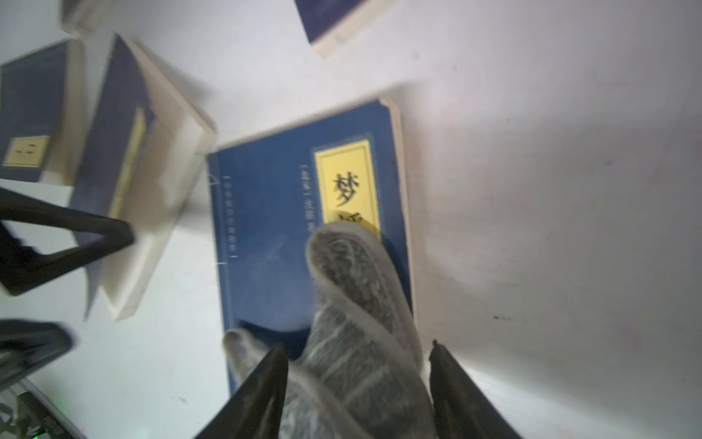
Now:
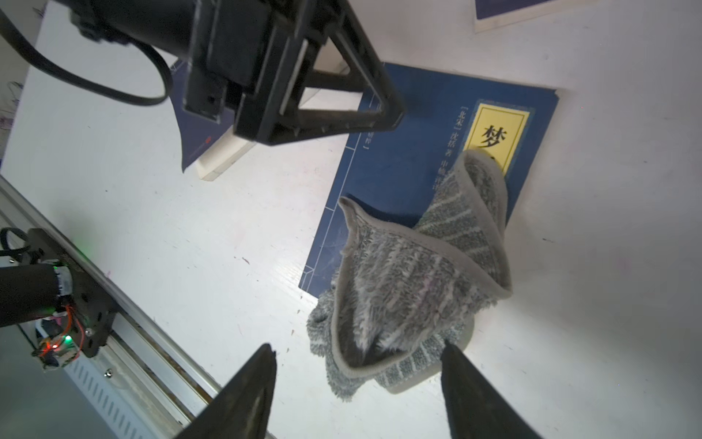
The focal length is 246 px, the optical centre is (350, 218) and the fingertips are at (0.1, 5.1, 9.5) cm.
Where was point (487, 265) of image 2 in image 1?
[395, 397]
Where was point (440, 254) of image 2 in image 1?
[316, 409]
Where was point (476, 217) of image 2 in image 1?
[358, 322]
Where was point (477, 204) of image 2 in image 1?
[350, 306]
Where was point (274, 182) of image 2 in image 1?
[182, 304]
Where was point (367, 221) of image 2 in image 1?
[256, 358]
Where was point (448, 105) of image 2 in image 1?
[287, 170]
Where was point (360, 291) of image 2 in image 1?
out of view
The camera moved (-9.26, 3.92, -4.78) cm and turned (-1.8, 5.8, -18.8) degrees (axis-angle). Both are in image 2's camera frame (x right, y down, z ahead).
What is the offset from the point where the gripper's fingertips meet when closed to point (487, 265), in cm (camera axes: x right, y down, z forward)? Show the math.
Same point in image 1: (395, 397)
Lens distortion: small
With the camera's turn undone = (395, 397) rotated by (1.8, -5.8, 18.8) degrees = (312, 386)
Shift in x = 312 - 487 = -175 px
Pixels from centre = 312 - 350 = -38 px
Depth = (focal length * move right - pixels from centre * move ahead) / shift = (246 * (-9.26) - (-38) * (-4.78)) / (-175) = (-2277.96 - 181.64) / (-175) = -2459.6 / (-175) = 14.1 cm
Right of the camera ~ 7.9 cm
Down from the camera ~ 2.5 cm
From the fingertips = (right, down, depth) - fingertips = (7.9, 2.5, 14.1) - (0.1, 5.1, 9.5) = (7.8, -2.6, 4.6) cm
Between the fingers? no
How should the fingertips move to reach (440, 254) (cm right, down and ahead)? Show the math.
Same point in image 1: (316, 409)
Lens distortion: small
With the camera's turn undone = (316, 409) rotated by (1.8, -5.8, 18.8) degrees = (232, 378)
Shift in x = 232 - 440 = -208 px
Pixels from centre = 232 - 350 = -118 px
Depth = (focal length * move right - pixels from centre * move ahead) / shift = (246 * (-9.26) - (-118) * (-4.78)) / (-208) = (-2277.96 - 564.04) / (-208) = -2842 / (-208) = 13.7 cm
Right of the camera = (x - centre x) * depth / focal length = (440 - 350) * 13.7 / 246 = 5.0 cm
Down from the camera = (y - centre y) * depth / focal length = (254 - 218) * 13.7 / 246 = 2.0 cm
From the fingertips = (right, down, depth) - fingertips = (5.0, 2.0, 13.7) - (0.1, 5.1, 9.5) = (4.9, -3.1, 4.2) cm
Between the fingers? no
